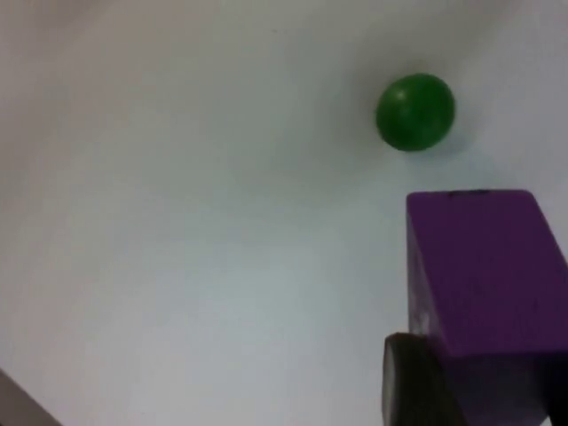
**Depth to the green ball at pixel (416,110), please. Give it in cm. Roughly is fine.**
It's roughly 30 cm from the lens.

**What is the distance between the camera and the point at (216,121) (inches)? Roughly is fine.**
The point at (216,121) sits about 13 in away.

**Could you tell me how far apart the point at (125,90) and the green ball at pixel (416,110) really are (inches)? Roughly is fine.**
Somewhere around 7 in.

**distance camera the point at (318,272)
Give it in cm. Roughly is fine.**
Estimated at 34 cm.

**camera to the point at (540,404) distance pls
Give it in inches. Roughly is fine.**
Close to 4 in.

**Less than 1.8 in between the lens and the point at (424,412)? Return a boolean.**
false

